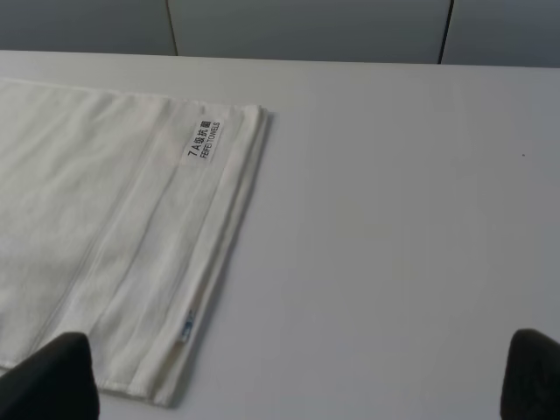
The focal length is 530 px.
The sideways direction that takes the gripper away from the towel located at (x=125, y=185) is right.
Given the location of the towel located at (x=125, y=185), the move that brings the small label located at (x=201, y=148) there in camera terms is 7 centimetres left, 4 centimetres down and 3 centimetres back.
